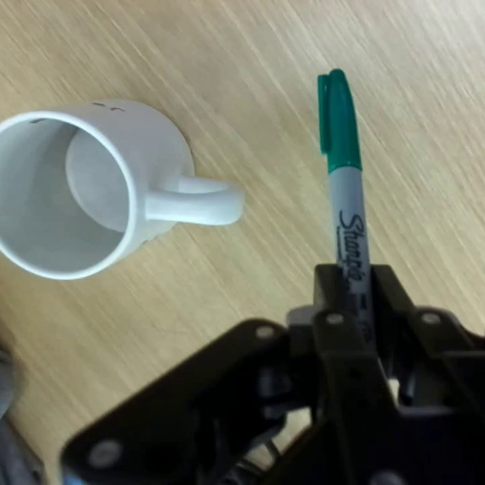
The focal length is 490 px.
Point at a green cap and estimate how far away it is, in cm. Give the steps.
Pixel: (337, 122)
Opposite edges: (319, 122), (355, 118)
Apparent size = sqrt((355 - 319)**2 + (122 - 118)**2) = 36 px
True size ~ 1.4 cm
Depth = focal length * true size / apparent size = 490 * 1.4 / 36 = 19.1 cm
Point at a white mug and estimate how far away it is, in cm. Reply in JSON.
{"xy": [86, 186], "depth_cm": 35.5}
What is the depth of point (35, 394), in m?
0.406
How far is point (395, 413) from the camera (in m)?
0.087
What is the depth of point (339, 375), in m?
0.097
